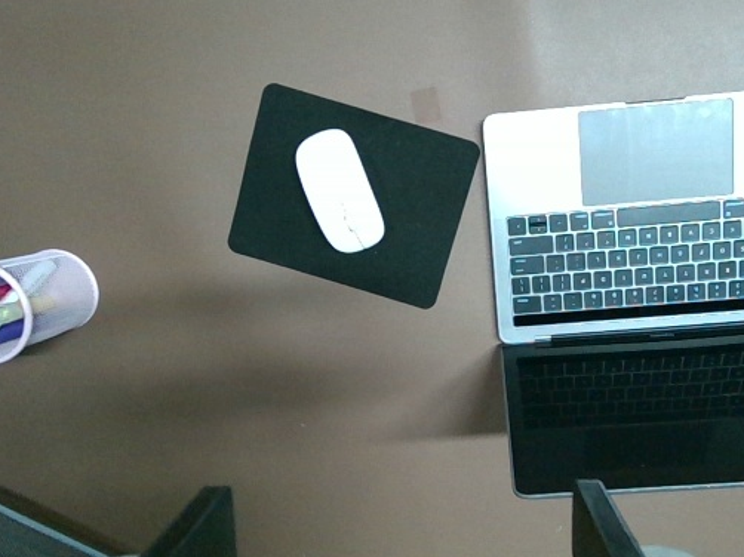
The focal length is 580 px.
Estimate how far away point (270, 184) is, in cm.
53.4
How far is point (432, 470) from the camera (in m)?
0.575
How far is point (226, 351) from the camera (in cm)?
56.6
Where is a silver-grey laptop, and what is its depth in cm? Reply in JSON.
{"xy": [664, 217], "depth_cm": 51.5}
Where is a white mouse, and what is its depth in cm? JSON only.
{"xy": [331, 172], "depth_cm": 51.0}
